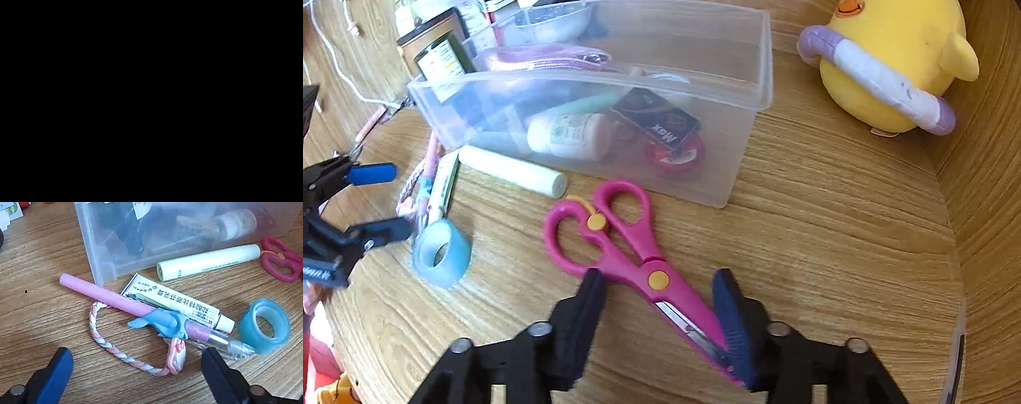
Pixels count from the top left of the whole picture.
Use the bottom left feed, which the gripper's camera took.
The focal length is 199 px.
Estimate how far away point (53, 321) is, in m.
0.137
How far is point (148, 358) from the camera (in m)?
0.123
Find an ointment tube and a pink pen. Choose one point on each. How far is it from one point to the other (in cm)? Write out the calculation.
Ointment tube: pixel (176, 301), depth ≈ 13.2 cm
Pink pen: pixel (105, 296), depth ≈ 13.8 cm
Difference in the image plane ≈ 4.9 cm
Depth difference = 13.8 − 13.2 = 0.6 cm
Total distance = √(difference in the image plane² + depth difference²) = √(4.9² + 0.6²) = 4.9 cm
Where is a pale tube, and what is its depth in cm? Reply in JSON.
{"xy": [208, 262], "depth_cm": 15.4}
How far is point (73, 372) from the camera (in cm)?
11.6
